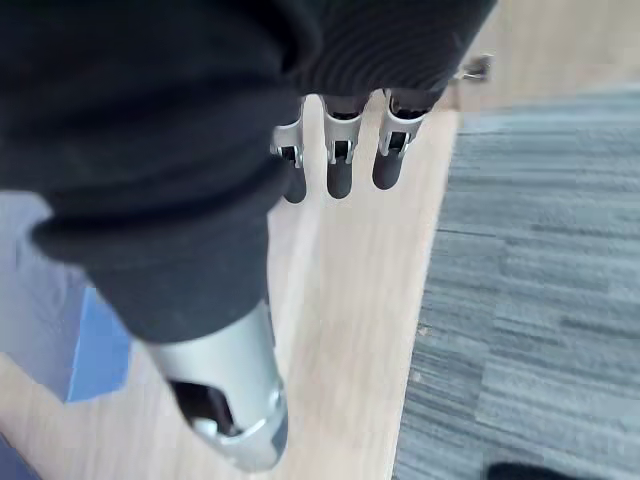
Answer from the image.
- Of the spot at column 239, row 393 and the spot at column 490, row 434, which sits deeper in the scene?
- The spot at column 490, row 434.
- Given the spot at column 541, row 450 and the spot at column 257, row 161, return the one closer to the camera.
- The spot at column 257, row 161.
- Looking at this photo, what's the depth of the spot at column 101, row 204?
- 4.5 cm.
